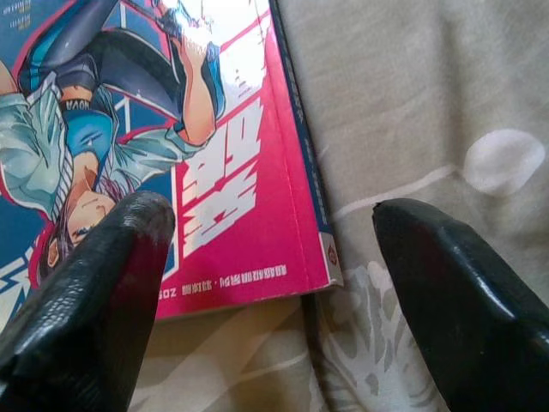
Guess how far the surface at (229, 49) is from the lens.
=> Somewhere near 14 cm.
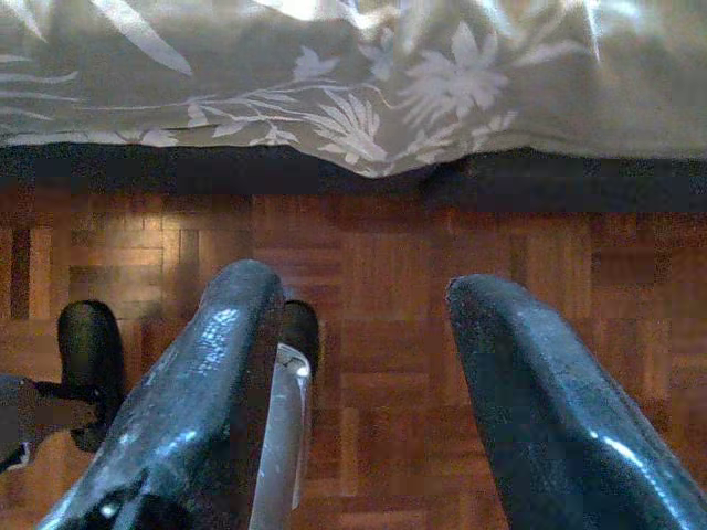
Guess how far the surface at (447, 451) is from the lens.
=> Somewhere near 69 cm.
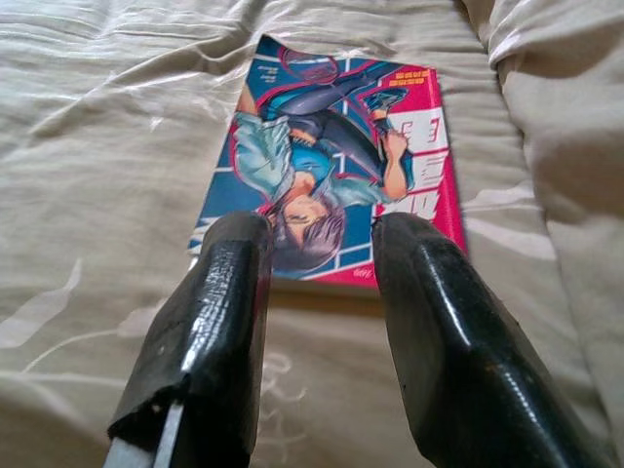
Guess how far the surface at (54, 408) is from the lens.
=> Somewhere near 17 cm.
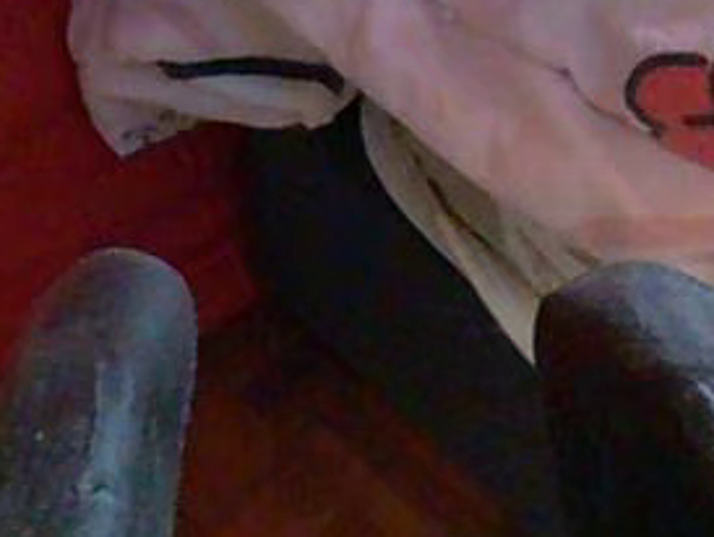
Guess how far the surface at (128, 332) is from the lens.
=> Somewhere near 8 cm.
